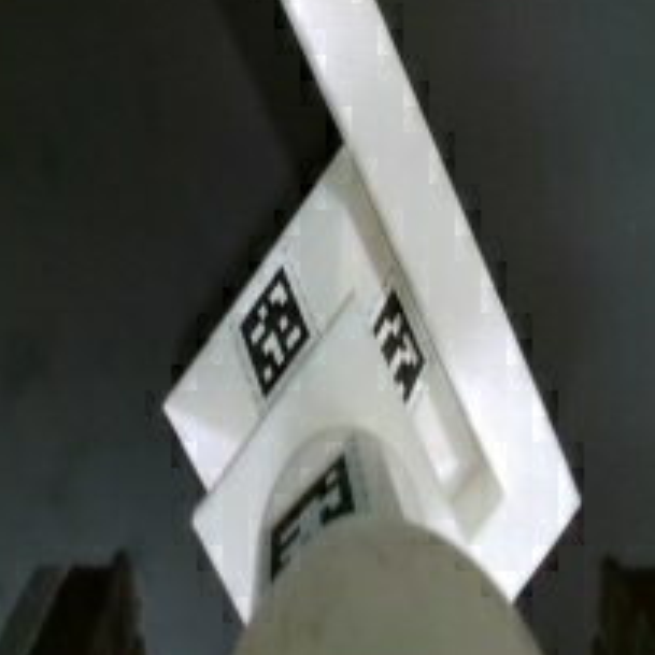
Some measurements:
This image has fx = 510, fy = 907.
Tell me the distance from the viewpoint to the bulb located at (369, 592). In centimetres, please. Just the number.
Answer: 6.7
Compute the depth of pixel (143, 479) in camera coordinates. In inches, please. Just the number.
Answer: 7.9
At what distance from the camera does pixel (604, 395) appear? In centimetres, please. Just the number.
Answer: 20.7
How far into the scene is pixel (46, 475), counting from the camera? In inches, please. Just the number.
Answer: 7.8
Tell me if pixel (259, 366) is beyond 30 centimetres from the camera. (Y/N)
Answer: N.
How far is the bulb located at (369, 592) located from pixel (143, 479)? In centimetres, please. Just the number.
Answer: 15.4
